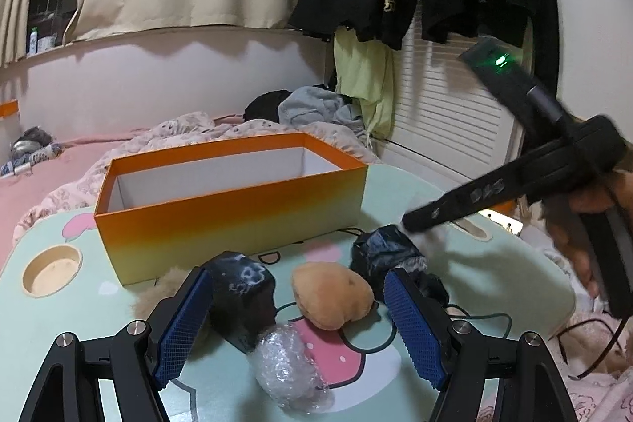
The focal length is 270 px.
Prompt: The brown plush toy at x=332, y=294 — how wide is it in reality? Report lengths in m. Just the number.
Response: 0.04

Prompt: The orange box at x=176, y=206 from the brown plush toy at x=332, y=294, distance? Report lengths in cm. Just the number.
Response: 12

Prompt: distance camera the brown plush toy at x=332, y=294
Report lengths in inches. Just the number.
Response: 6

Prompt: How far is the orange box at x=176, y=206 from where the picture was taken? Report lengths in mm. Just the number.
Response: 176

